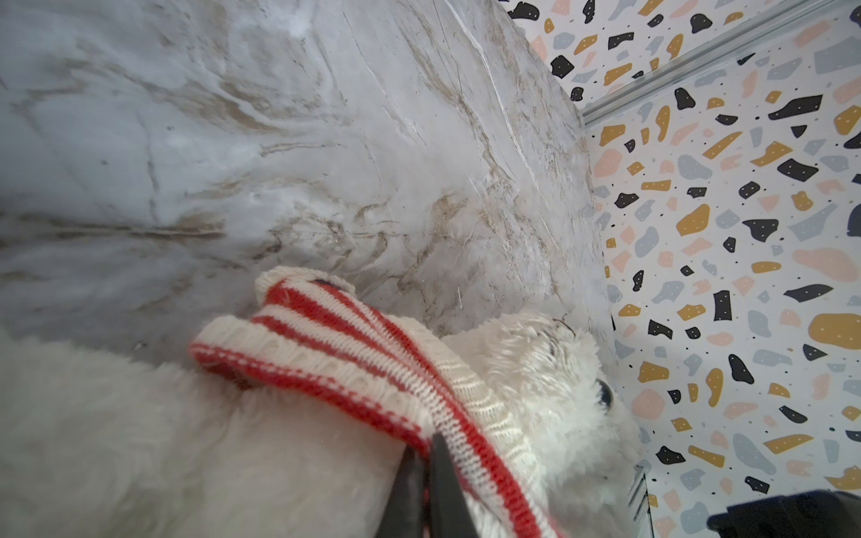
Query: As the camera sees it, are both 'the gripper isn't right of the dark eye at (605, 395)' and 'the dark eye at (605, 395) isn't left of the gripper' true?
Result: Yes.
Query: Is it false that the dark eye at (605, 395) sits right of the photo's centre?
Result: No.
